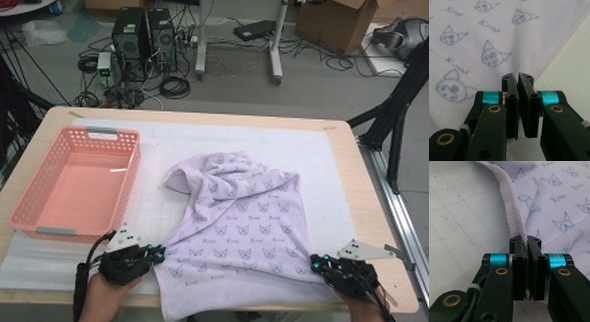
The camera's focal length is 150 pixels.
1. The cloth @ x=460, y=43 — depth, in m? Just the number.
0.137
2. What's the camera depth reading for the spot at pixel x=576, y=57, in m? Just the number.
0.136
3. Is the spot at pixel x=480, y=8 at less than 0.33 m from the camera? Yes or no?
yes
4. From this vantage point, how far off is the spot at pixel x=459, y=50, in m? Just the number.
0.131
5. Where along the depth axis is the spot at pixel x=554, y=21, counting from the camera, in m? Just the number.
0.160
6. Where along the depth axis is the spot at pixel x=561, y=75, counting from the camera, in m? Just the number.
0.127
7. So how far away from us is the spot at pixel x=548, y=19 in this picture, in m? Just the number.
0.162
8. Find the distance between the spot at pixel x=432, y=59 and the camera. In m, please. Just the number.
0.120
